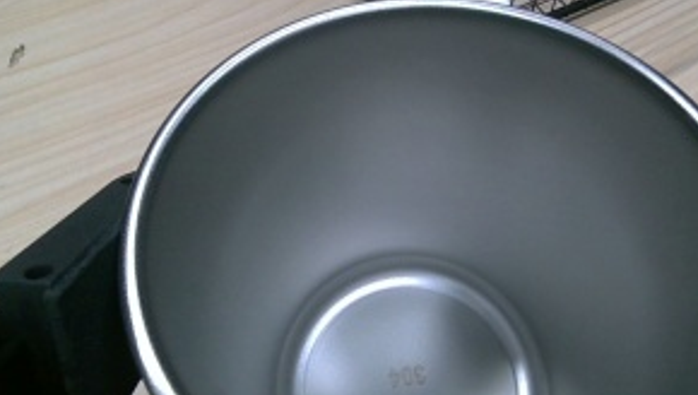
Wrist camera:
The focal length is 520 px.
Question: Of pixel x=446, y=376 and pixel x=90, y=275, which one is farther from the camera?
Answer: Pixel x=446, y=376.

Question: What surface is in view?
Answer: Light wood-grain tabletop

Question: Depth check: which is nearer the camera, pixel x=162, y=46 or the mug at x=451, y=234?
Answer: The mug at x=451, y=234.

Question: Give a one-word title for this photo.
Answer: Cup

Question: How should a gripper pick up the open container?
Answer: Pinch its wall at the rim, with one finger inside and one outside.

